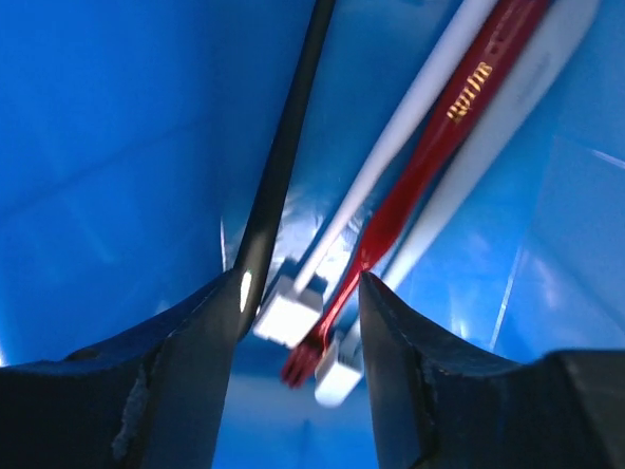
> Estimate the true distance between the spot at <168, 430> and the spot at <122, 184>.
Options: 6.8 cm | 3.5 cm
6.8 cm
> What is the depth value of the spot at <144, 183>?
Options: 26.0 cm | 54.8 cm | 12.4 cm
12.4 cm
> In this picture, how far from the camera is the spot at <148, 429>?
Options: 9.7 cm | 3.4 cm | 4.8 cm | 6.8 cm
6.8 cm
> What's the range from the camera to the spot at <168, 430>?
Options: 1.2 cm | 7.7 cm | 2.3 cm | 4.2 cm
7.7 cm
> As seen in the photo, which lies farther from the camera: the spot at <122, 184> or the spot at <6, 188>?
Options: the spot at <122, 184> | the spot at <6, 188>
the spot at <122, 184>
> Say the depth of the spot at <536, 21>.
Options: 6.3 cm | 13.2 cm
13.2 cm
